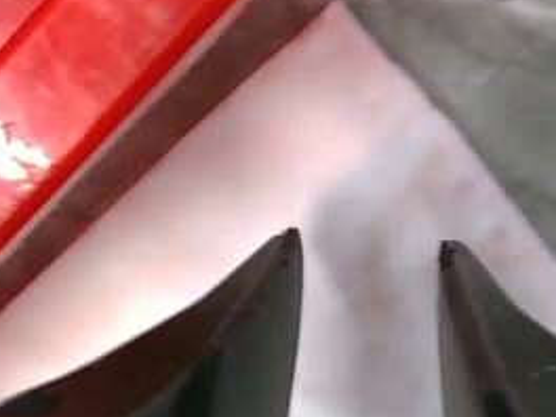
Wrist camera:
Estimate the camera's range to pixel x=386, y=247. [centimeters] About 16.7cm.
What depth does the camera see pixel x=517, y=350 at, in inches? About 3.6in.
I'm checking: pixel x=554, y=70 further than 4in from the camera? Yes.
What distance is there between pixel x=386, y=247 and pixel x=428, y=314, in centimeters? About 1.7cm.
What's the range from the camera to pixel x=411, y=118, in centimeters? About 16.0cm.
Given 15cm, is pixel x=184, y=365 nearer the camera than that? Yes.
